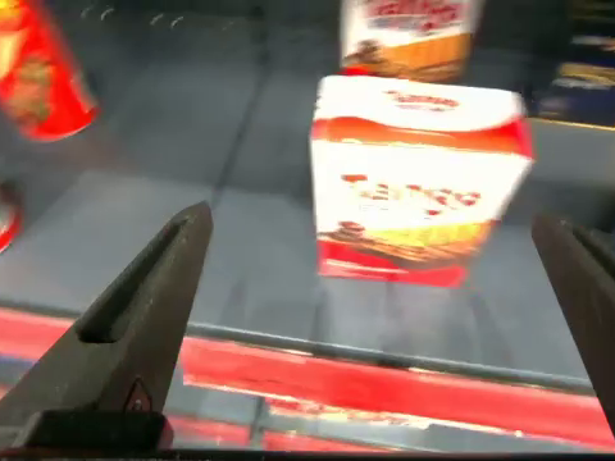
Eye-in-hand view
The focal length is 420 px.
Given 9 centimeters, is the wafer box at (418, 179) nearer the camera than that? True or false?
False.
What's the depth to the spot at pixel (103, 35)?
46.2 centimeters.
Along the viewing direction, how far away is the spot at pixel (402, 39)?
39.3 centimeters.
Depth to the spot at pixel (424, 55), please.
40.6 centimeters.
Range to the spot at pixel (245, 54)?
46.2 centimeters.
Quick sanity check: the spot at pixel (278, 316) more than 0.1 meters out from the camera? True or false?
True.
